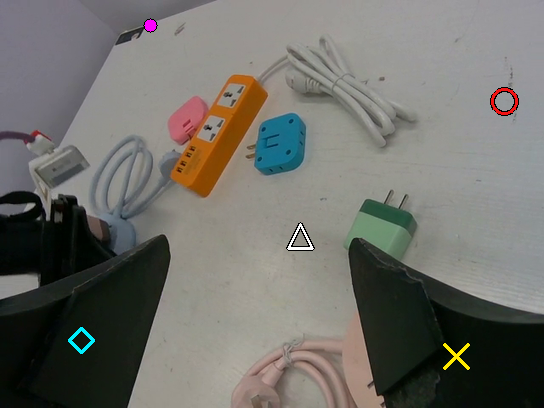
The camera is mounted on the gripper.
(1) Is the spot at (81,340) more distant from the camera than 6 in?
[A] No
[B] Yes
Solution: A
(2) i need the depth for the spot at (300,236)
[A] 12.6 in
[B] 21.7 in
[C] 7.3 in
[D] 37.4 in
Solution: A
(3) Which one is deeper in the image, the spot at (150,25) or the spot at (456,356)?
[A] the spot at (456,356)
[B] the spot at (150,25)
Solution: B
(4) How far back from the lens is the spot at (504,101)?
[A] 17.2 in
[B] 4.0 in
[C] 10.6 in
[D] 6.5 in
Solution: C
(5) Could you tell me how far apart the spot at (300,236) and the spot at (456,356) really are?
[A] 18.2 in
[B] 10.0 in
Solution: B
